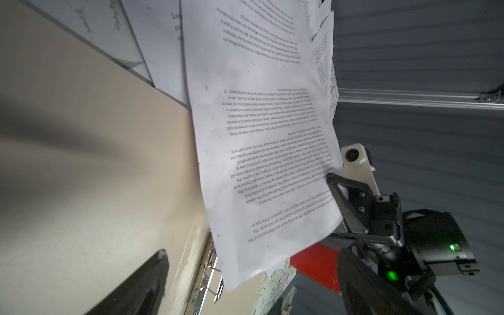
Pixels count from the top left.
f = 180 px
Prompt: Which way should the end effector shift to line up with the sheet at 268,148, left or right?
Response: right

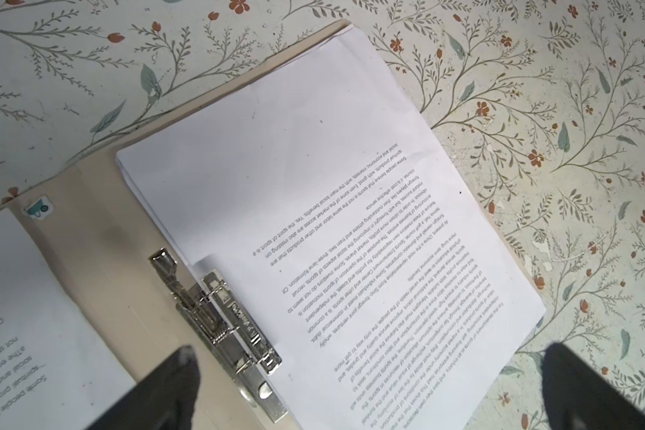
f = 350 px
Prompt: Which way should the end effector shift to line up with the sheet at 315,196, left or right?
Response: left

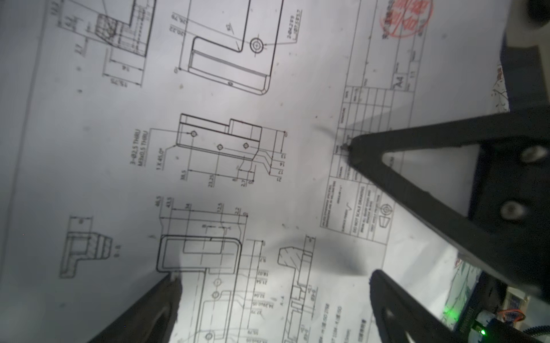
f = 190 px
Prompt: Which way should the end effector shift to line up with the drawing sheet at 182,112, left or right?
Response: left

